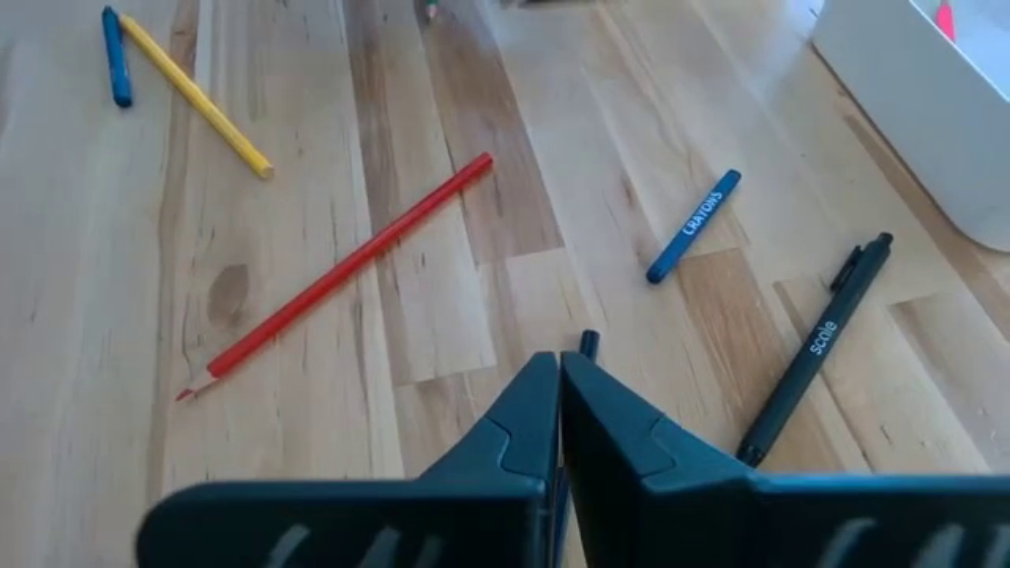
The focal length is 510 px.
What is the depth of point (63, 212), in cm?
24.2
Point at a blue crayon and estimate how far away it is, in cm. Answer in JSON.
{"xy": [665, 265], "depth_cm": 23.1}
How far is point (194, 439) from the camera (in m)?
0.19
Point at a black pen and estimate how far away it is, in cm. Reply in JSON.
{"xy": [849, 284], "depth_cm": 22.7}
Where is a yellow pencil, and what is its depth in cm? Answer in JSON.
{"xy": [149, 46], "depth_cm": 29.1}
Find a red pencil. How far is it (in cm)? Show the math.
Position in the image: (335, 278)
Opposite edges: (178, 400), (489, 158)
Size in pixels = √((489 - 178)² + (400 - 158)²) = 394 px
True size ≈ 17.3 cm
Depth = focal length · true size / size in pixels = 510 · 17.3 / 394 = 22.4 cm
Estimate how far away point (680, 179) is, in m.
0.26
